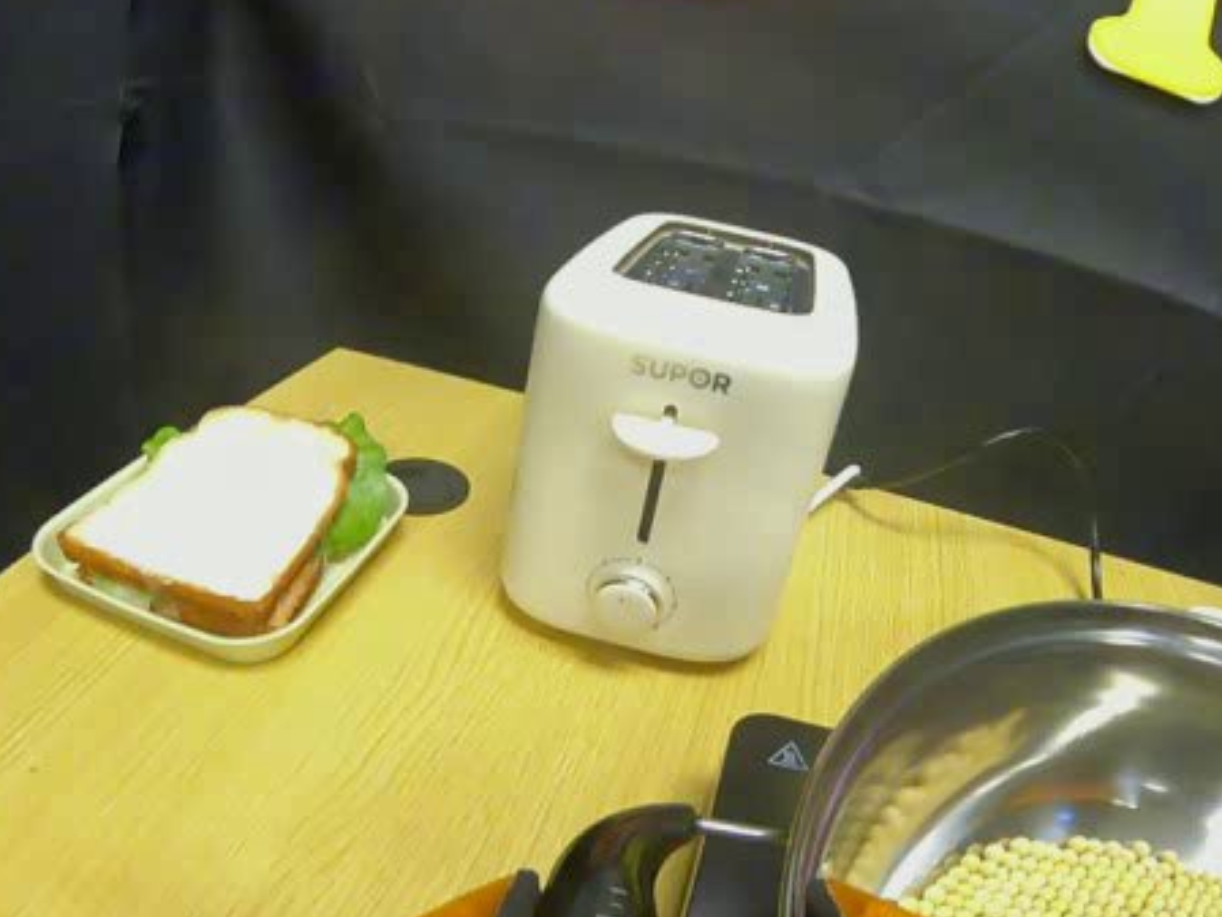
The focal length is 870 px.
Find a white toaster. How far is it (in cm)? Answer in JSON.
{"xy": [687, 379], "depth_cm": 29.0}
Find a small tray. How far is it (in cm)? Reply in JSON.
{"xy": [83, 583], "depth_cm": 28.7}
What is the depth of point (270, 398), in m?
0.502
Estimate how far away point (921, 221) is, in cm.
54.7
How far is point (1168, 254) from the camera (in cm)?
54.6
